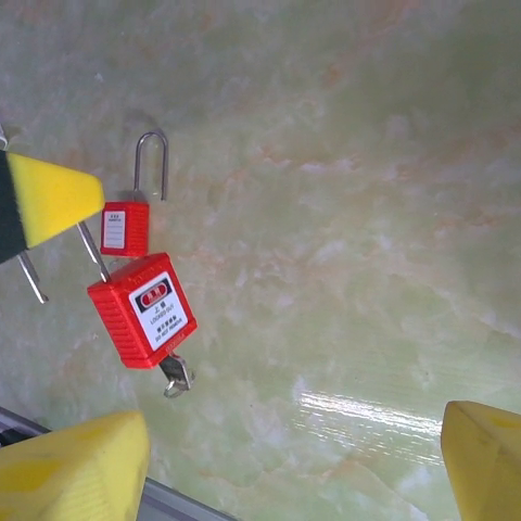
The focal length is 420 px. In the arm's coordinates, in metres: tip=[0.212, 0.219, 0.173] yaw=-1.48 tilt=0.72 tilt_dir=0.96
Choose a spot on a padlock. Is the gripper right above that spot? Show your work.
Padlock: pixel (139, 301)
Where the gripper would land: (460, 327)
Error right in the picture ≈ -0.116 m
Error up in the picture ≈ 0.021 m
Picture right, in the arm's axes = (cos(yaw), sin(yaw)) = (cos(-1.48), sin(-1.48)) = (0.091, -0.996)
Picture up, in the arm's axes = (-sin(yaw), cos(yaw)) = (0.996, 0.091)
Move = error right × picture right + error up × picture up = -0.116 × (0.091, -0.996) + 0.021 × (0.996, 0.091) = (0.010, 0.117) m
New position = tip + move = (0.212, 0.219) + (0.010, 0.117) = (0.222, 0.336) m
Length of the move = √(0.010² + 0.117²) = 0.117 m
Lined up (within 0.02 m)? 0.117 ≥ 0.02, so no
